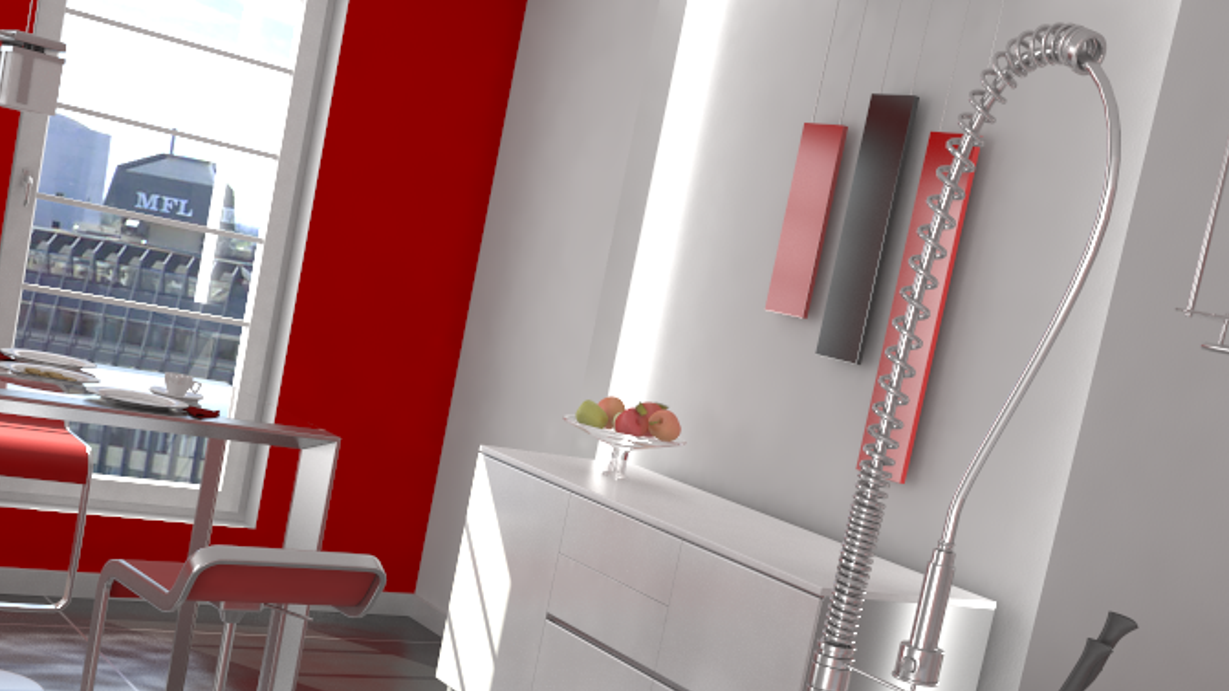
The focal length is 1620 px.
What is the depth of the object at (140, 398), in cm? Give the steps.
Opposite edges: (94, 389), (189, 405)
Physical span ≈ 21.3 cm
Span in pixels = √((189 − 94)² + (405 − 389)²) = 96 px
Depth = focal length × physical span ÷ span in pixels = 1620 × 21.3 ÷ 96 = 359.4 cm
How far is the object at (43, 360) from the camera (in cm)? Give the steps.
Opposite edges: (5, 353), (96, 366)
Physical span ≈ 22.5 cm
Span in pixels = √((96 − 5)² + (366 − 353)²) = 92 px
Depth = focal length × physical span ÷ span in pixels = 1620 × 22.5 ÷ 92 = 396.2 cm
